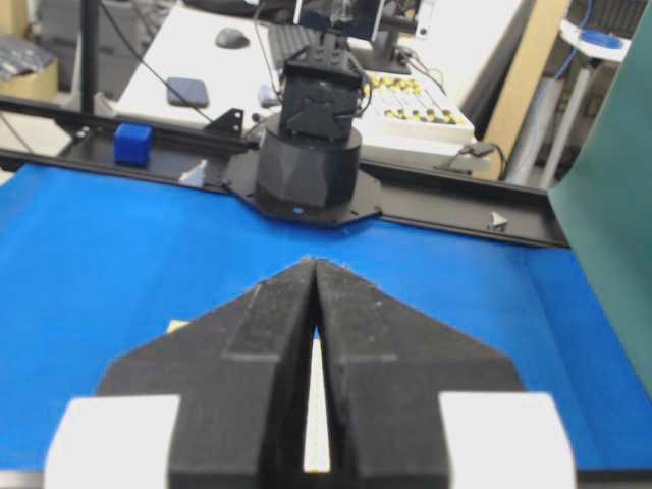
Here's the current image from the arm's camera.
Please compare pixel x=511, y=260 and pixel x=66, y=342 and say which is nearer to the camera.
Pixel x=66, y=342
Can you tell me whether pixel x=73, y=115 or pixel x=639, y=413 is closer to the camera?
Pixel x=639, y=413
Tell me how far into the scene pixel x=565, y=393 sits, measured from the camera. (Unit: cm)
Approx. 61.5 centimetres
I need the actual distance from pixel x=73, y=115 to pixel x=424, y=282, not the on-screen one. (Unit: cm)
Approx. 57.7 centimetres
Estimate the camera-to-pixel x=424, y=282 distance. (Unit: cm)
Approx. 74.4 centimetres
